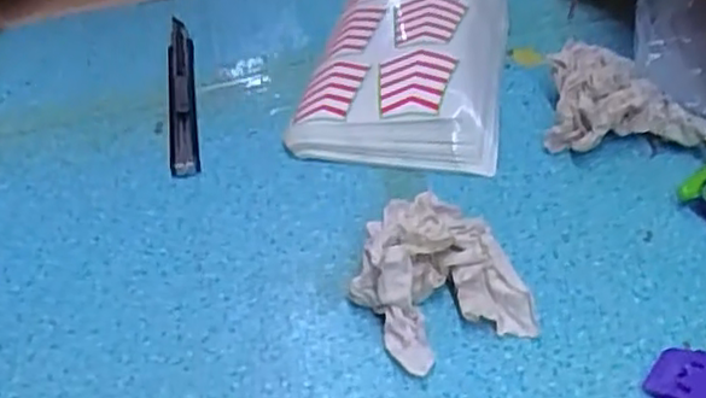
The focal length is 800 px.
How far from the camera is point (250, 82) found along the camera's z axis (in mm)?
474

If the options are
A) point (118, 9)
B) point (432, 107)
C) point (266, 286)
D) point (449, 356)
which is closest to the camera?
point (449, 356)

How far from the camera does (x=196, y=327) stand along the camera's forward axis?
34.6 cm

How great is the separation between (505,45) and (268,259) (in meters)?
0.206

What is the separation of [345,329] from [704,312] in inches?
5.94

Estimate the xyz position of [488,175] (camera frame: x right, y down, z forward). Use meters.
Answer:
(0.068, -0.012, 0.402)

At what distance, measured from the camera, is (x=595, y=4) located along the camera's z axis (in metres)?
0.504

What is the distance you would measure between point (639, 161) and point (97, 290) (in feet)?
0.883

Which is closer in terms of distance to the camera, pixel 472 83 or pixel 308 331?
pixel 308 331

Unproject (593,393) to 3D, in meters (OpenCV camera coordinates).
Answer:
(0.094, 0.076, 0.314)

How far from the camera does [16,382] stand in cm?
33.4

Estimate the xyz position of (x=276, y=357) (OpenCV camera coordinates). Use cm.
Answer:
(-3.1, 6.5, 33.5)

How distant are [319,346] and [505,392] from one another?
0.254 feet

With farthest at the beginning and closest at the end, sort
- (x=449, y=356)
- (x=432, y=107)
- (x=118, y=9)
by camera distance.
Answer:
1. (x=118, y=9)
2. (x=432, y=107)
3. (x=449, y=356)

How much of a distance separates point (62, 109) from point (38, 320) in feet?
0.485

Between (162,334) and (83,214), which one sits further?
(83,214)

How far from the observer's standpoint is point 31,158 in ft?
1.410

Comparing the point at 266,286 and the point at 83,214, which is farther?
the point at 83,214

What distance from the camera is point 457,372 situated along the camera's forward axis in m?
0.325

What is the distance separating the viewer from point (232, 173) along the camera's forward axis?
0.416 metres

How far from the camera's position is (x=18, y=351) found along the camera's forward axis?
0.345 metres

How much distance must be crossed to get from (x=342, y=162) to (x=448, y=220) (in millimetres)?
81

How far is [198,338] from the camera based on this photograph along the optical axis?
343mm
